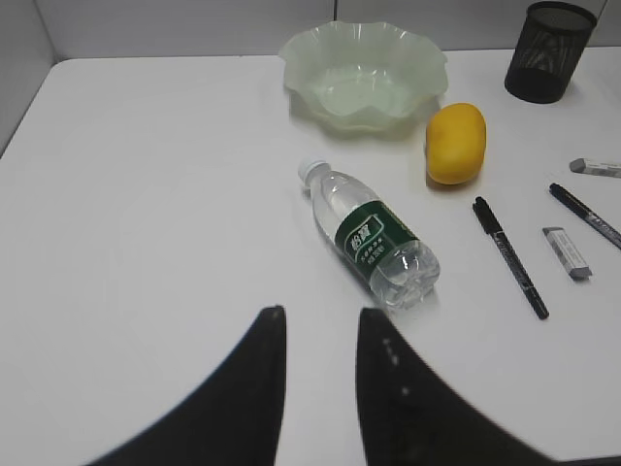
Which direction and how far sideways to align the fingertips with the pen at (486, 217)? A rough figure will do. Answer in a sentence.
It comes to 17 centimetres right.
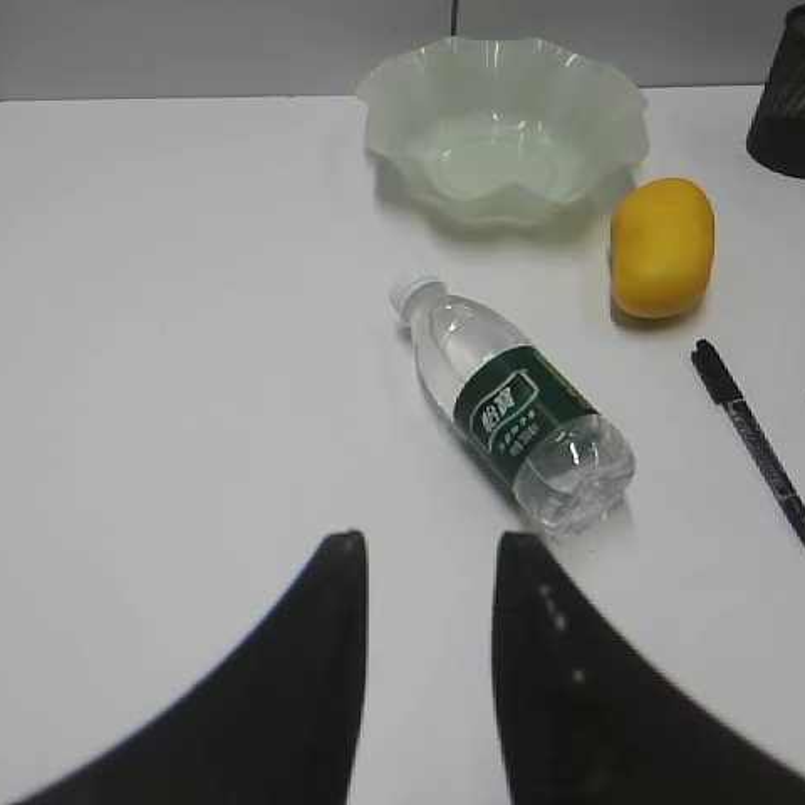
Which direction and how far sideways to align the fingertips with the bottle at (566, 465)? A rough figure will do. Answer in a sentence.
It comes to 7 centimetres right.
